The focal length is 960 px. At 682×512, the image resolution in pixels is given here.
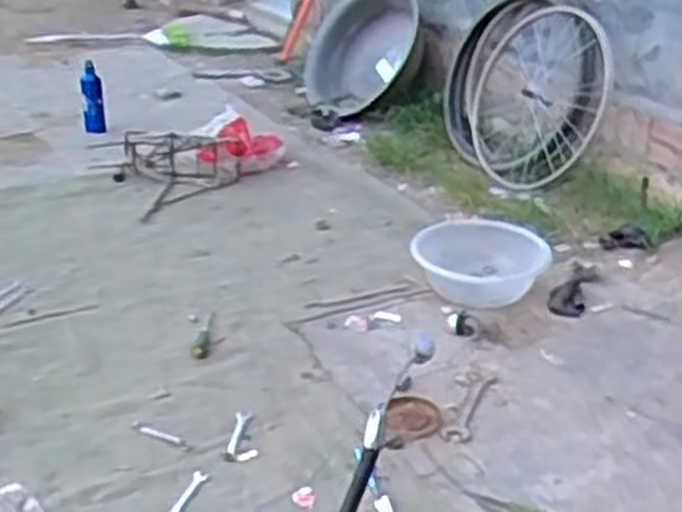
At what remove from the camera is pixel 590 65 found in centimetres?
253.1

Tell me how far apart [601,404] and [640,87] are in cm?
100.4

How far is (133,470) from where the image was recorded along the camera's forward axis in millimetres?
1658

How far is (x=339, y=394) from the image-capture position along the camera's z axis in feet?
6.199

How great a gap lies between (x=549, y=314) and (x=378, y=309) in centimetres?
38.7

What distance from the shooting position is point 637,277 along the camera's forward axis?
2.299 metres

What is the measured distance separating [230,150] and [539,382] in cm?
139.3

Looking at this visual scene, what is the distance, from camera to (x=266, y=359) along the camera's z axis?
2023mm

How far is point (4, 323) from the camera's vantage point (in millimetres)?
2137

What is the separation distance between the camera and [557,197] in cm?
267.8

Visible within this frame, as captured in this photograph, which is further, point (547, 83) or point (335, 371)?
point (547, 83)

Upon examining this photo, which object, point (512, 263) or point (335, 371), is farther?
point (512, 263)

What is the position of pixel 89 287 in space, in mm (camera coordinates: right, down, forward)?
(-582, 76, 2277)

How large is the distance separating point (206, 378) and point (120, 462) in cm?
32.6

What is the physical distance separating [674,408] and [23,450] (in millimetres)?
1209

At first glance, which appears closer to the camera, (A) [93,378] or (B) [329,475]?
(B) [329,475]

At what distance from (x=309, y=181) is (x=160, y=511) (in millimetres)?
1514

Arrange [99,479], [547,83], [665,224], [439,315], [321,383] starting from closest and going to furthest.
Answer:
[99,479] < [321,383] < [439,315] < [665,224] < [547,83]

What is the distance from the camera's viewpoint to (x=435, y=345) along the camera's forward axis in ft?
6.584

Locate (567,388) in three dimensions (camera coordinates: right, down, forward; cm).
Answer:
(45.1, 26.5, 187.1)

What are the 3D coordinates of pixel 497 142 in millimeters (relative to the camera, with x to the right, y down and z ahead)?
(473, -339, 2868)

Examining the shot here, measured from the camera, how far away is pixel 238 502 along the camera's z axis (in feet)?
5.086

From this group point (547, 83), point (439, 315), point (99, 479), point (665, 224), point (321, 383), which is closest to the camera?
point (99, 479)
